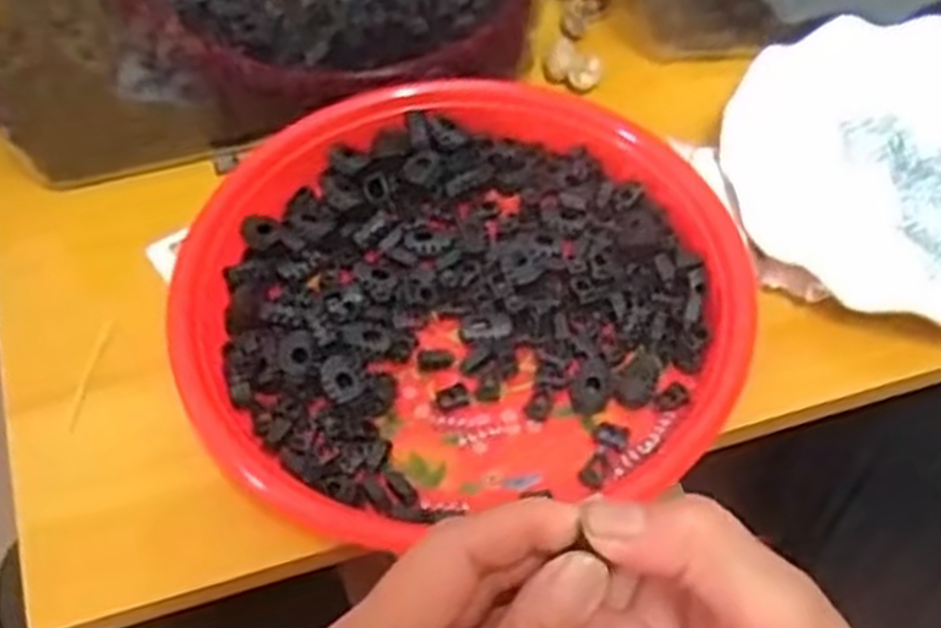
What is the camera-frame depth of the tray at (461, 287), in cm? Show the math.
Edges: (167, 316), (758, 316)
True size across the view ≈ 25.7 cm
Apparent size = 758 − 167 = 591 px
Focal length ≈ 1020 px
Depth = focal length × true size ÷ apparent size = 1020 × 25.7 ÷ 591 = 44.4 cm
